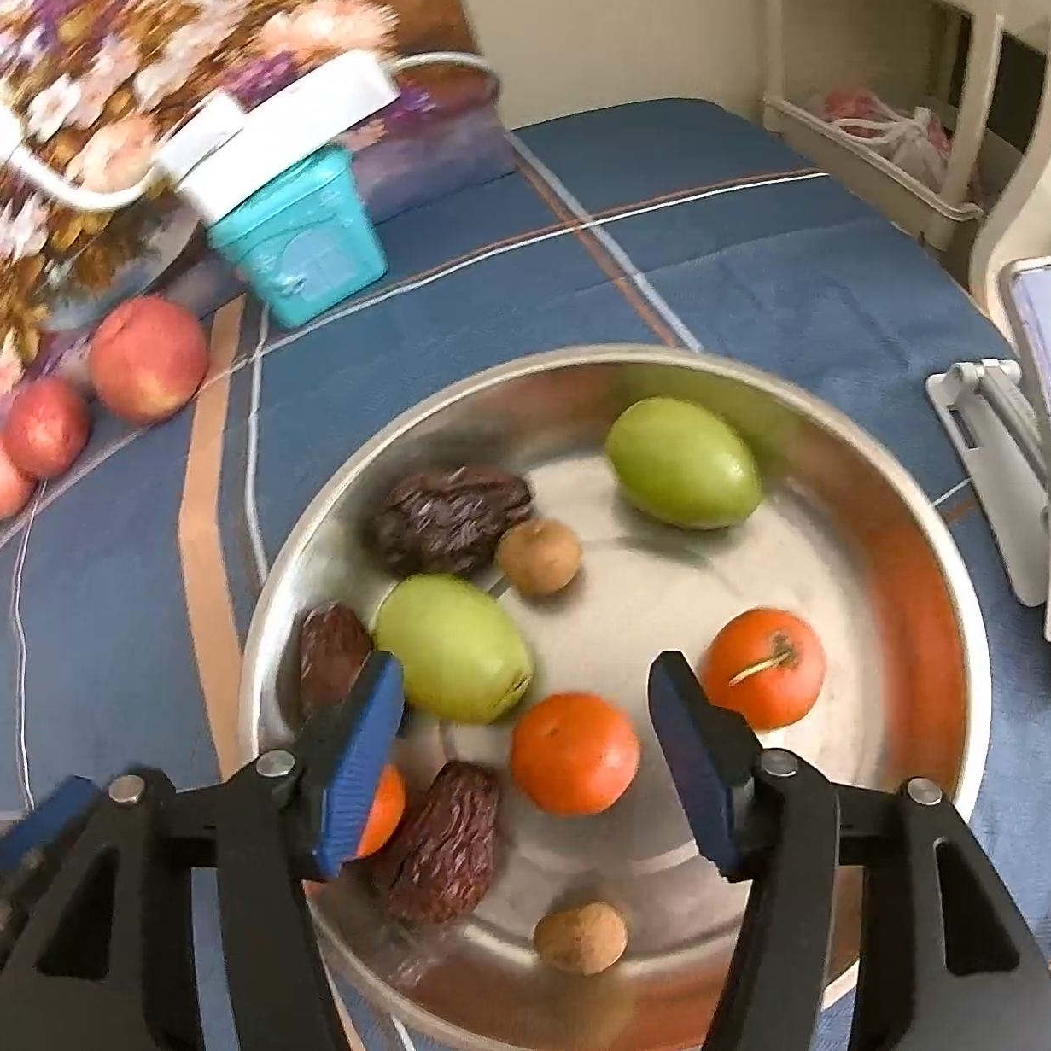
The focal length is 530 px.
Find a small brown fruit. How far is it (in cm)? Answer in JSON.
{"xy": [540, 551], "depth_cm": 15.7}
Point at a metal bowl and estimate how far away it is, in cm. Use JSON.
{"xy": [844, 544], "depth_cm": 15.1}
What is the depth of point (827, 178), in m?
0.246
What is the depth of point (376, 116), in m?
0.238
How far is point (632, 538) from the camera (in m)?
0.177
